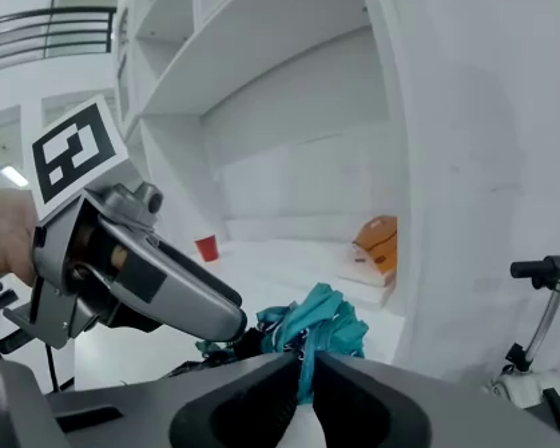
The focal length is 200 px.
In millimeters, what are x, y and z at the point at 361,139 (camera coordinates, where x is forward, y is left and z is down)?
(449, -190, -206)

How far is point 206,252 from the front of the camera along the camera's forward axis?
618 millimetres

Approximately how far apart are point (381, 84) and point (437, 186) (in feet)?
0.86

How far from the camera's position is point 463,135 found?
30.5cm

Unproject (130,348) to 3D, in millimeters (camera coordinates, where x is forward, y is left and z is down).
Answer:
(272, 266, 203)

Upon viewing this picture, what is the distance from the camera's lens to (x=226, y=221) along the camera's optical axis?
33.99 inches

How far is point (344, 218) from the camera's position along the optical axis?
20.73 inches

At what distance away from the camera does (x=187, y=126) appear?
748mm

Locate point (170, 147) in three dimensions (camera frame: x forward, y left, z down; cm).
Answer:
(70.8, 40.9, -28.8)

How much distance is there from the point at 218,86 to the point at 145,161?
51.4cm

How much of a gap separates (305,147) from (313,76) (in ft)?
0.63

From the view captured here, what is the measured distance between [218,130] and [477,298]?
995mm

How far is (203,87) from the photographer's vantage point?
0.57m

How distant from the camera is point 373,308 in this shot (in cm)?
25.1

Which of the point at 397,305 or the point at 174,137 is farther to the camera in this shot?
the point at 174,137

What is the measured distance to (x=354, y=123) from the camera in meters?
0.45

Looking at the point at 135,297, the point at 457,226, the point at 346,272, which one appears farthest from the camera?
the point at 457,226

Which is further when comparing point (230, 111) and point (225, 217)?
point (225, 217)

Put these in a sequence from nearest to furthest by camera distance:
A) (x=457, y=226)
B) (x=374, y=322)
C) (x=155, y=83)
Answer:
(x=374, y=322) → (x=457, y=226) → (x=155, y=83)

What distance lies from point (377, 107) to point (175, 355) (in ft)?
2.01

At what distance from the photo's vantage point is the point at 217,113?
0.74 m

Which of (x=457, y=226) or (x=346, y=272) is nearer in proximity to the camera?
(x=346, y=272)

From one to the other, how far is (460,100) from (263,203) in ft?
2.02
